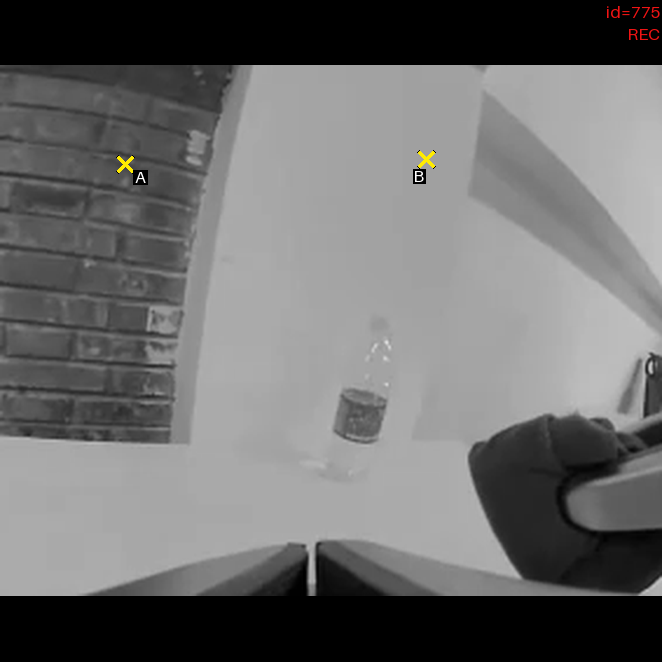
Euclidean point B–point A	47.9 cm
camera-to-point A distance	48.7 cm
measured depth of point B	54.8 cm
